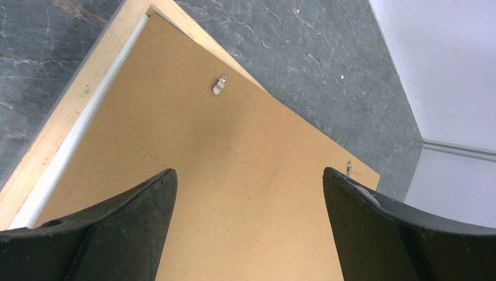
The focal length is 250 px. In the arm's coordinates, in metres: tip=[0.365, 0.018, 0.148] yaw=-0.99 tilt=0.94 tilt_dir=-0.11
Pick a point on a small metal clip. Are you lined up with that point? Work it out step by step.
Small metal clip: at (223, 79)
Spot straight below the gripper: (162, 140)
Error right in the picture ≈ 0.070 m
Error up in the picture ≈ 0.058 m
Picture right, in the arm's axes = (cos(yaw), sin(yaw)) = (cos(-0.99), sin(-0.99)) = (0.549, -0.836)
Picture up, in the arm's axes = (-sin(yaw), cos(yaw)) = (0.836, 0.549)
Move = error right × picture right + error up × picture up = 0.070 × (0.549, -0.836) + 0.058 × (0.836, 0.549) = (0.087, -0.027) m
New position = tip + move = (0.365, 0.018) + (0.087, -0.027) = (0.452, -0.009) m
Distance to move = √(0.087² + (-0.027)²) = 0.091 m
Lined up (within 0.02 m)? 0.091 ≥ 0.02, so no
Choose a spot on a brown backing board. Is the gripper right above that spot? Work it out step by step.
Brown backing board: at (248, 155)
Spot straight below the gripper: (162, 140)
Error right in the picture ≈ 0.109 m
Error up in the picture ≈ -0.034 m
Picture right, in the arm's axes = (cos(yaw), sin(yaw)) = (cos(-0.99), sin(-0.99)) = (0.549, -0.836)
Picture up, in the arm's axes = (-sin(yaw), cos(yaw)) = (0.836, 0.549)
Move = error right × picture right + error up × picture up = 0.109 × (0.549, -0.836) + (-0.034) × (0.836, 0.549) = (0.031, -0.110) m
New position = tip + move = (0.365, 0.018) + (0.031, -0.110) = (0.396, -0.092) m
Distance to move = √(0.031² + (-0.110)²) = 0.114 m
Lined up (within 0.02 m)? 0.114 ≥ 0.02, so no
